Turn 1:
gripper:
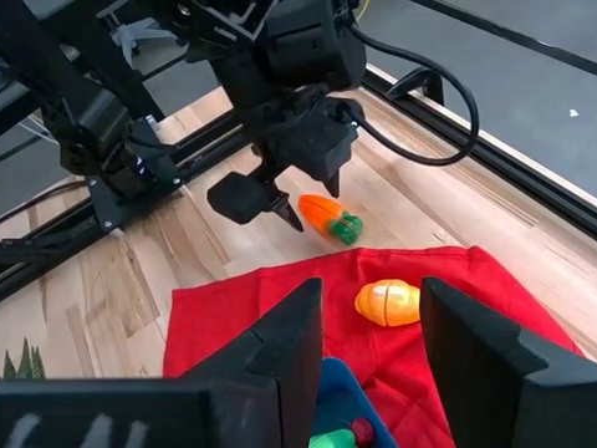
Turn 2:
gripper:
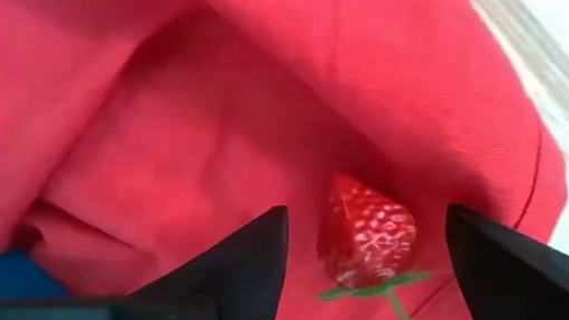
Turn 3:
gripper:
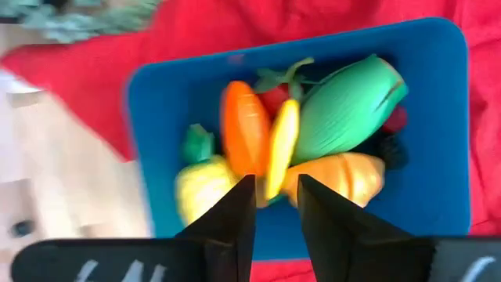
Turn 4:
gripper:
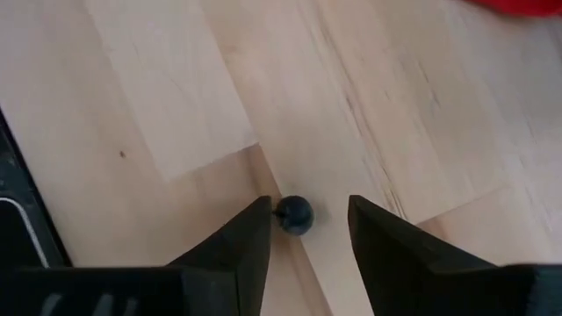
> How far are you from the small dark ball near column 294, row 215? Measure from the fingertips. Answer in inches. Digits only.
0.3
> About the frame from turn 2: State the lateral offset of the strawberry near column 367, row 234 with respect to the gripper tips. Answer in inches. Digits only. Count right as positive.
-0.1
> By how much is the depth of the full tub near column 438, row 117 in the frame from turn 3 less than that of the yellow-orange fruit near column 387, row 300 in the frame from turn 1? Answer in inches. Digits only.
8.9
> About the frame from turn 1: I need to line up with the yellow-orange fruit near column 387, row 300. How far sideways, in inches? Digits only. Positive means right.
1.3
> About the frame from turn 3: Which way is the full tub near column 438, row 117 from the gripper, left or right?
right
